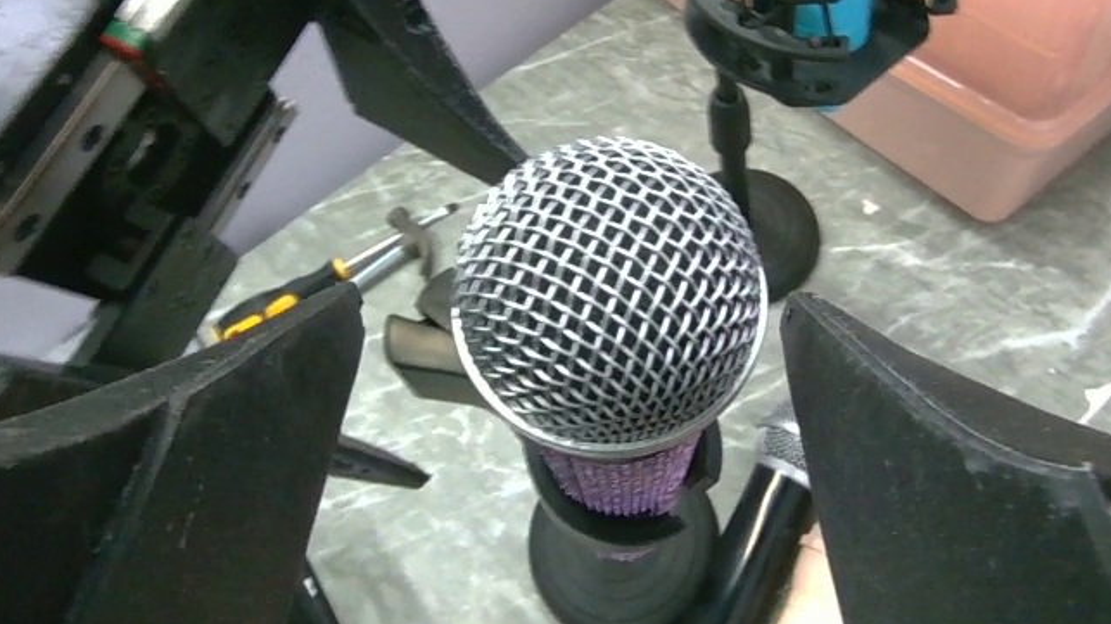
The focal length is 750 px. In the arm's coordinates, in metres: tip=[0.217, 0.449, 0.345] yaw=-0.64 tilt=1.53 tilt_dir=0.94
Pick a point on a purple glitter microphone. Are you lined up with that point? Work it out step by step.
Purple glitter microphone: pixel (612, 289)
Spot straight below the gripper: (715, 600)
Error right in the image: about 0.013 m (as if seen from straight overhead; perspective puts the point's pixel left of the landing spot)
Error up in the image: about -0.010 m (as if seen from straight overhead; perspective puts the point's pixel above the landing spot)
Image right, in the arm's axes = (cos(yaw), sin(yaw)) = (cos(-0.64), sin(-0.64)) = (0.802, -0.597)
Image up, in the arm's axes = (-sin(yaw), cos(yaw)) = (0.597, 0.802)
Move = error right * image right + error up * image up = 0.013 * (0.802, -0.597) + (-0.010) * (0.597, 0.802) = (0.004, -0.016) m
Target = tip + move = (0.217, 0.449) + (0.004, -0.016) = (0.221, 0.433) m
Length of the move = sqrt(0.004^2 + (-0.016)^2) = 0.016 m
Lined up (within 0.02 m)? 0.016 < 0.02, so yes
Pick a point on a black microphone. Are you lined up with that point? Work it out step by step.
Black microphone: pixel (754, 557)
Spot straight below the gripper: (715, 600)
Error right in the image: about 0.022 m
Error up in the image: about 0.019 m
Image right, in the arm's axes = (cos(yaw), sin(yaw)) = (cos(-0.64), sin(-0.64)) = (0.802, -0.597)
Image up, in the arm's axes = (-sin(yaw), cos(yaw)) = (0.597, 0.802)
Move = error right * image right + error up * image up = 0.022 * (0.802, -0.597) + 0.019 * (0.597, 0.802) = (0.029, 0.002) m
Target = tip + move = (0.217, 0.449) + (0.029, 0.002) = (0.246, 0.451) m
Length of the move = sqrt(0.029^2 + 0.002^2) = 0.029 m
Lined up (within 0.02 m)? 0.029 >= 0.02, so no
